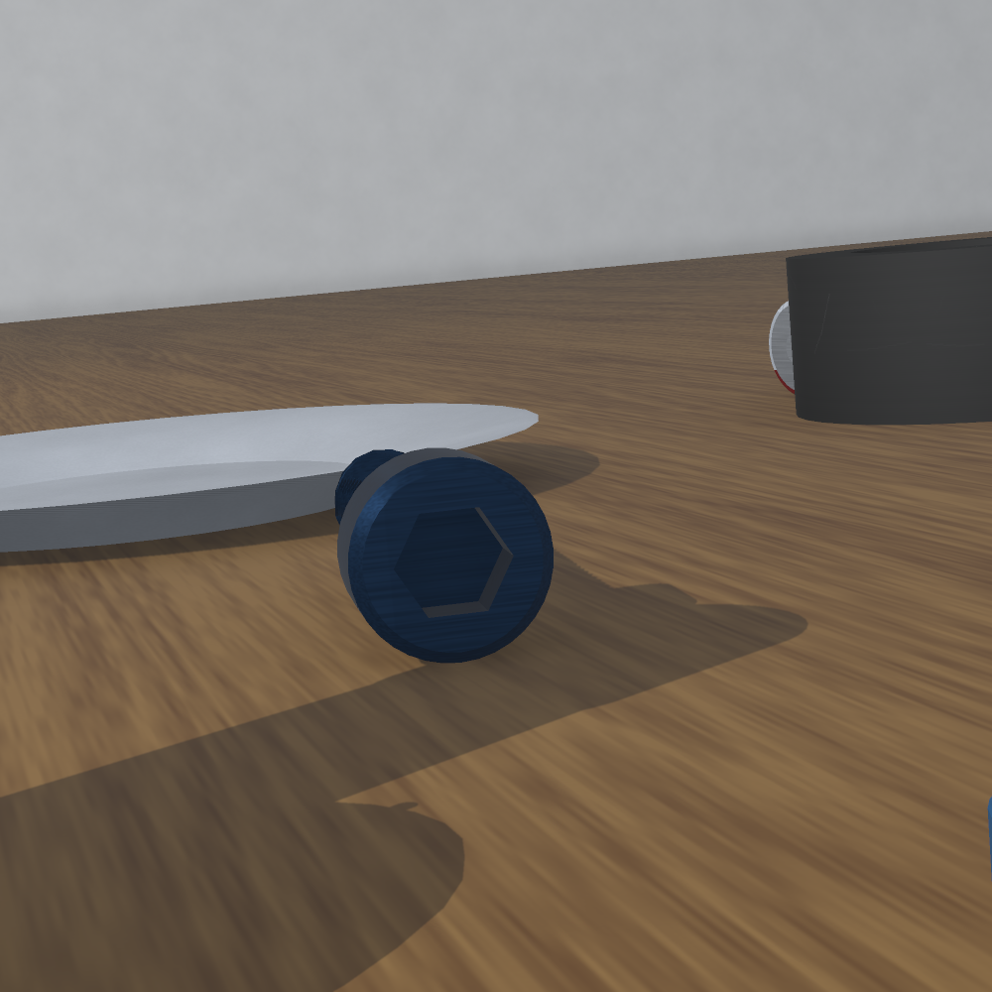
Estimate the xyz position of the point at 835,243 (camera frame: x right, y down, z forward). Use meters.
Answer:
(0.525, -0.390, 3.121)

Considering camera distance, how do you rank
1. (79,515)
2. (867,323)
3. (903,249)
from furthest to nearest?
1. (903,249)
2. (867,323)
3. (79,515)

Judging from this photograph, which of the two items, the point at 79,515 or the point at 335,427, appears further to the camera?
the point at 335,427

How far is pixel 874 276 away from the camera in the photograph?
56.7cm

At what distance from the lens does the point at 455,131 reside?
9.604 ft

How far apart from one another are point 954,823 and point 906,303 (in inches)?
14.73

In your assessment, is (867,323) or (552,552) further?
(867,323)

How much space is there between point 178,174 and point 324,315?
0.986 m

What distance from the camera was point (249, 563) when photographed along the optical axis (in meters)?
0.417

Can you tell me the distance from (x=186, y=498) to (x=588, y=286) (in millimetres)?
1711

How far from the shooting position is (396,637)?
298mm

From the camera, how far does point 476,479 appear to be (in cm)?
29.7

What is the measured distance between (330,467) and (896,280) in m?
0.165

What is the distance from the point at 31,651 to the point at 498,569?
0.088 metres

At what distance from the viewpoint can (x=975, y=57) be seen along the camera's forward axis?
3.160m

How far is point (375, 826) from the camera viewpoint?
221 mm

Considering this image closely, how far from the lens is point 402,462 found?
0.304 metres

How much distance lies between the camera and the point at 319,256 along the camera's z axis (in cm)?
288.7

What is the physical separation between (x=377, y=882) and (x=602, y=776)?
40 mm

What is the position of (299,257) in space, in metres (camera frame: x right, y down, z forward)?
(-0.281, -0.340, 2.878)

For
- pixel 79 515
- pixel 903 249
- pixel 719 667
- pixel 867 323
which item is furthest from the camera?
pixel 903 249

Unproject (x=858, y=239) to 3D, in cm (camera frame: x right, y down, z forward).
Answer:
(56.2, -39.8, 313.2)

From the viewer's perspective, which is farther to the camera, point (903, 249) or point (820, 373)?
point (903, 249)
